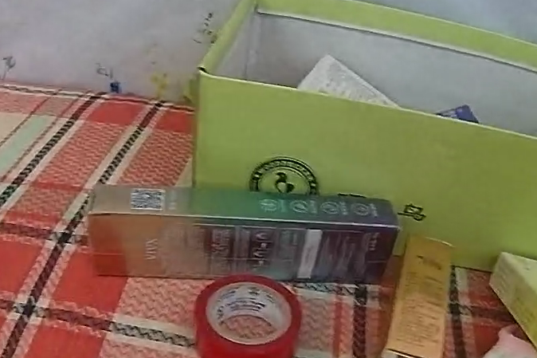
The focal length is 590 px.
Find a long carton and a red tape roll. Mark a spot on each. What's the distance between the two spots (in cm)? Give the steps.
Long carton: pixel (243, 234), depth ≈ 27.1 cm
Red tape roll: pixel (250, 325), depth ≈ 24.7 cm
Gap across the image ≈ 4.0 cm
Depth gap = 27.1 - 24.7 = 2.4 cm
Straight-line distance = sqrt(gap across the image^2 + depth gap^2) = sqrt(4.0^2 + 2.4^2) = 4.7 cm
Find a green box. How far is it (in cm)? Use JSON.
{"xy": [426, 161], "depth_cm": 28.3}
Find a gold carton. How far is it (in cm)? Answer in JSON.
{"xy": [414, 320], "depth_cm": 24.9}
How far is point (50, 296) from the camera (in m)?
0.255
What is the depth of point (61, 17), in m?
0.386
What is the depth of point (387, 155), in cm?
28.1
